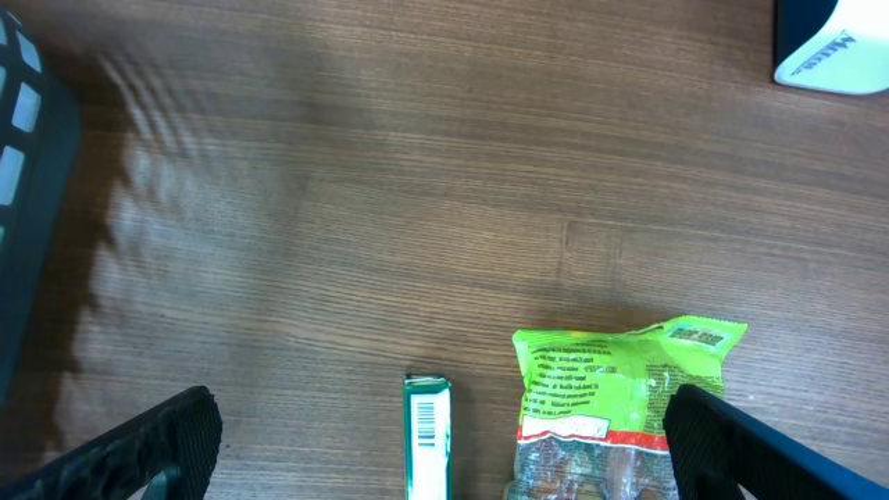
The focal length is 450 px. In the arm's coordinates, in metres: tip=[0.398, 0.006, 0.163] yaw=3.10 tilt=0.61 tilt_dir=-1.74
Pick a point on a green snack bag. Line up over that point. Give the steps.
Green snack bag: at (603, 377)
Spot straight below the gripper: (415, 350)
Offset right in the picture: about 0.099 m
Offset up in the picture: about -0.011 m
Picture right, in the arm's axes = (cos(yaw), sin(yaw)) = (cos(3.10), sin(3.10)) = (-0.999, 0.042)
Picture up, in the arm's axes = (-sin(yaw), cos(yaw)) = (-0.042, -0.999)
Move = offset right * picture right + offset up * picture up = 0.099 * (-0.999, 0.042) + (-0.011) * (-0.042, -0.999) = (-0.098, 0.015) m
Target = tip + move = (0.398, 0.006) + (-0.098, 0.015) = (0.300, 0.021) m
Distance to move = sqrt((-0.098)^2 + 0.015^2) = 0.099 m
Lined up to begin with (within 0.02 m)? 0.099 >= 0.02, so no
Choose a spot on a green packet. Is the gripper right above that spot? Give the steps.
Green packet: at (427, 388)
Spot straight below the gripper: (415, 350)
Offset right in the picture: about 0.005 m
Offset up in the picture: about -0.017 m
Picture right, in the arm's axes = (cos(yaw), sin(yaw)) = (cos(3.10), sin(3.10)) = (-0.999, 0.042)
Picture up, in the arm's axes = (-sin(yaw), cos(yaw)) = (-0.042, -0.999)
Move = offset right * picture right + offset up * picture up = 0.005 * (-0.999, 0.042) + (-0.017) * (-0.042, -0.999) = (-0.004, 0.017) m
Target = tip + move = (0.398, 0.006) + (-0.004, 0.017) = (0.394, 0.023) m
Distance to move = sqrt((-0.004)^2 + 0.017^2) = 0.017 m
Lined up (within 0.02 m)? 0.017 < 0.02, so yes
